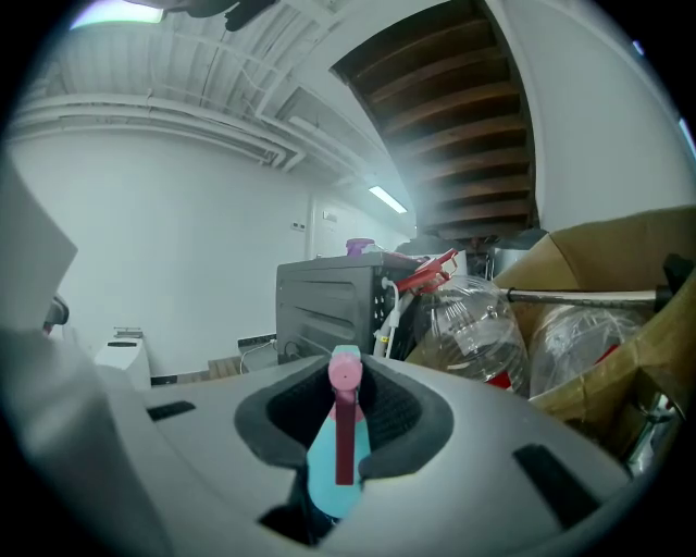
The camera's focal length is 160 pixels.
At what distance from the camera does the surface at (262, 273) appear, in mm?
approximately 1746 mm
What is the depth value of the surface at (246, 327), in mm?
approximately 1598 mm
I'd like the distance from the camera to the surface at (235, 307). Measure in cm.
approximately 152.8 cm
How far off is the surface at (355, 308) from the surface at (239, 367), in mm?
approximately 1594 mm
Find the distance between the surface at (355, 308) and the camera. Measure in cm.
approximately 37.1 cm
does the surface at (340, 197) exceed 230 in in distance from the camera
no
